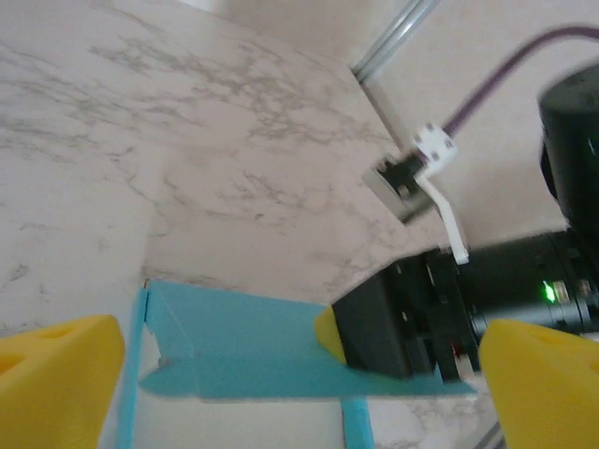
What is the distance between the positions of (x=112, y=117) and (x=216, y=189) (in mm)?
126

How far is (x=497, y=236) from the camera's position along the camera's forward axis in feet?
2.21

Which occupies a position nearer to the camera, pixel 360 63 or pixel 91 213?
pixel 91 213

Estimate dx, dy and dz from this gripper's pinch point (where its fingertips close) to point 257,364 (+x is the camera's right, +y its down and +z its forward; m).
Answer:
(-0.021, 0.040, 0.086)

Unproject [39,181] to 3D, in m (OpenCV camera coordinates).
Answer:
(-0.209, -0.033, 0.293)

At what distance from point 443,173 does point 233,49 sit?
1.525 feet

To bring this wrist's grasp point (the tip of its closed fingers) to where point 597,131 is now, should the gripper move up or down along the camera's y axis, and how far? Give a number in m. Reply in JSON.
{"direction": "up", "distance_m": 0.063}

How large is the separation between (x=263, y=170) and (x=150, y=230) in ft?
0.58

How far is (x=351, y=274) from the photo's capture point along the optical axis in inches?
17.88

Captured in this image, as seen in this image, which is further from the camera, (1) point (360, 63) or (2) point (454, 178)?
(1) point (360, 63)

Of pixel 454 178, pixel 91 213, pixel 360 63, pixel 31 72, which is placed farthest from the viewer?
pixel 360 63

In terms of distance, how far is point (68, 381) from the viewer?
73mm

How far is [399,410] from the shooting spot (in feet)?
1.26

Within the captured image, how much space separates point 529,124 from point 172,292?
0.64m

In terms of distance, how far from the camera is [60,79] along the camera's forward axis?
0.36 metres

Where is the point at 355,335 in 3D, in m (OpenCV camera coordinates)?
(0.032, 0.063, 0.205)

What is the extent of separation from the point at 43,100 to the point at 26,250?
15.7 centimetres

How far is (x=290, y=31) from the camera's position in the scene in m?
0.69

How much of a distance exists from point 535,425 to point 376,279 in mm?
126

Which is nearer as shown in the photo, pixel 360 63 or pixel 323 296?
pixel 323 296

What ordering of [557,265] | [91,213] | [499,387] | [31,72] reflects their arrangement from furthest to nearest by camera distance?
[31,72]
[91,213]
[557,265]
[499,387]

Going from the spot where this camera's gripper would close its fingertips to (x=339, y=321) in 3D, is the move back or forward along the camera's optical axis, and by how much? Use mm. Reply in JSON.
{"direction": "forward", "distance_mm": 117}

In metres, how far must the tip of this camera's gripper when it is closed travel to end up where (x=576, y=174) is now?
0.13

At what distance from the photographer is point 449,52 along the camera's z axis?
719 mm

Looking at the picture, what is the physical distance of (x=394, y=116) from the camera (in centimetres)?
81.6

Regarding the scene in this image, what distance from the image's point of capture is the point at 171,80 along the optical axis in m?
0.45

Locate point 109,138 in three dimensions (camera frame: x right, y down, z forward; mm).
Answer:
(-184, -82, 355)
